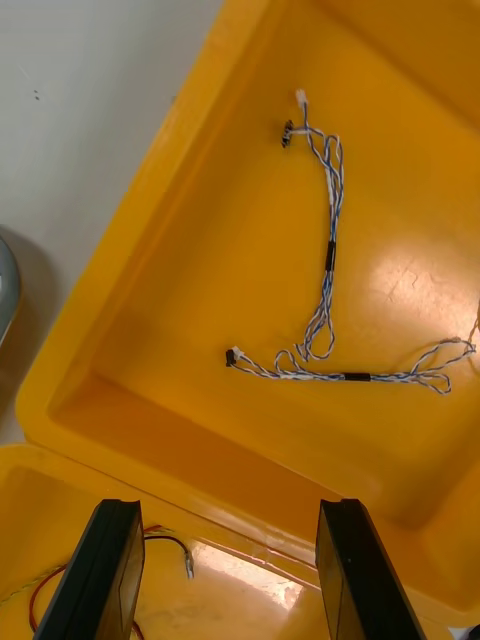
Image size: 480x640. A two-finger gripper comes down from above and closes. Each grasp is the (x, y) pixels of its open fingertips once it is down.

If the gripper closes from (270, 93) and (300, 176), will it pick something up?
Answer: No

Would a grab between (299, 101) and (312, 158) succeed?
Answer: Yes

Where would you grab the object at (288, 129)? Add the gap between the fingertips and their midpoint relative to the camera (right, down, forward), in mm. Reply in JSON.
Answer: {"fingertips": [[286, 165], [304, 111]], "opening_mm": 33, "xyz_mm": [39, -111, 240]}

